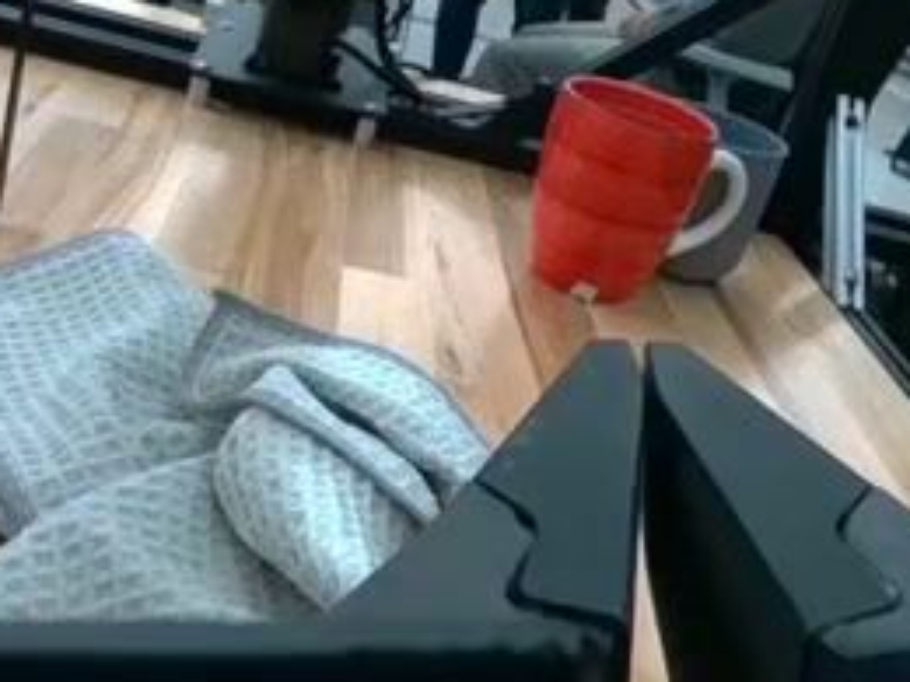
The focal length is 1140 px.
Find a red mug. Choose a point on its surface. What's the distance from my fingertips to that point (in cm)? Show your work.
Where the fingertips would meet: pixel (654, 400), depth ~ 11.0 cm
Red mug: pixel (631, 145), depth ~ 56.7 cm
Forward = object depth - fingertip depth = 56.7 - 11.0 = 45.7 cm
Right of the fingertips ~ 3.1 cm
Down from the fingertips ~ -4.7 cm
Total distance = sqrt(forward**2 + right**2 + down**2) = sqrt(45.7**2 + 3.1**2 + (-4.7)**2) = 46.0 cm
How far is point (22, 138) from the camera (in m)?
0.578
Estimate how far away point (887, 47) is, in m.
0.788
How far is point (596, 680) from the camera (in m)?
0.038
